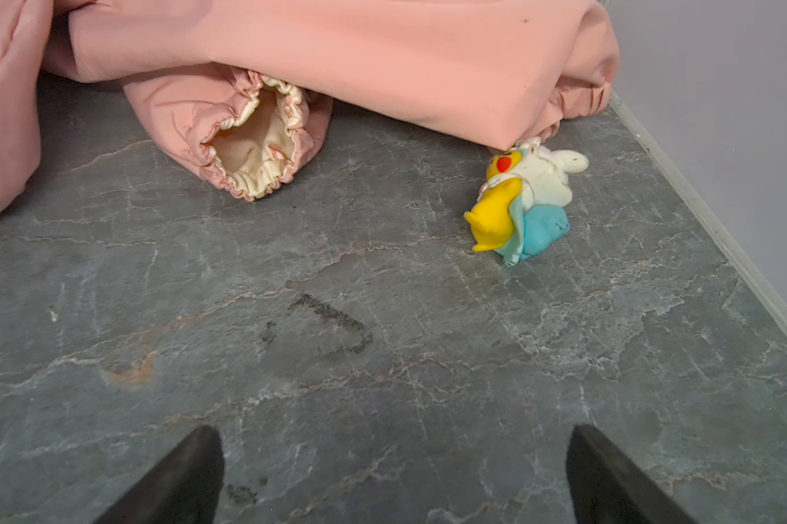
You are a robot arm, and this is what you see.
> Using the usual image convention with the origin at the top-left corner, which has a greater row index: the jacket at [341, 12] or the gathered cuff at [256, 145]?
the gathered cuff
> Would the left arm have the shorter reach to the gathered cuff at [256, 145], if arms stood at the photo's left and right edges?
yes
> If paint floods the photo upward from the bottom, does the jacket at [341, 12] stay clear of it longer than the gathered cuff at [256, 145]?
yes
